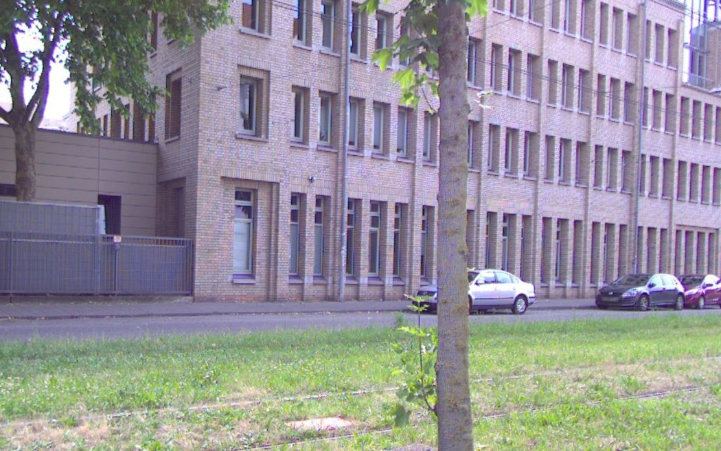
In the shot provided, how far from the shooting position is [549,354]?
420 inches

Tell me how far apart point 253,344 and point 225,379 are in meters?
3.17

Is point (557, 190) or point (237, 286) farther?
point (557, 190)

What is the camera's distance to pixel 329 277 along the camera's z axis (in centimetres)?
2423

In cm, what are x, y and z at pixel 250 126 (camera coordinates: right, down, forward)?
(-370, -320, 2266)

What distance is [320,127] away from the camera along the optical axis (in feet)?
82.5

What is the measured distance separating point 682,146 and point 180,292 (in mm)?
30541

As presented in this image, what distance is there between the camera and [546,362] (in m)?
10.2

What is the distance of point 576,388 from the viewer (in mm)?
8149

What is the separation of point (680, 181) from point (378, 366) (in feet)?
117

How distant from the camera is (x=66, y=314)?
15028 millimetres

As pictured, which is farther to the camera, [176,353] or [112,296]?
[112,296]

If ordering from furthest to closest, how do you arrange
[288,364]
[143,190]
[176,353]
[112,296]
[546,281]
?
[546,281], [143,190], [112,296], [176,353], [288,364]

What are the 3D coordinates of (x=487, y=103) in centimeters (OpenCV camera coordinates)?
(59, -56, 346)

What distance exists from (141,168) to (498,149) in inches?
605

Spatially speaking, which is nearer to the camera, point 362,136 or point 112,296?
point 112,296

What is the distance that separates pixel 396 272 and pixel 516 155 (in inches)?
325

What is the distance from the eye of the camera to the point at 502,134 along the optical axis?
31.7m

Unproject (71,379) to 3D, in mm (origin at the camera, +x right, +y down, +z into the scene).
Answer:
(-3095, 1580, 6805)

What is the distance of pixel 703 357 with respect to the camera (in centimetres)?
1159

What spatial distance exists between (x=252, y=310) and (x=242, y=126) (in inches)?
282

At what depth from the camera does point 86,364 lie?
7157 mm

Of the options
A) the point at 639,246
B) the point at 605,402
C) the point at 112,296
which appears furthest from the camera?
the point at 639,246
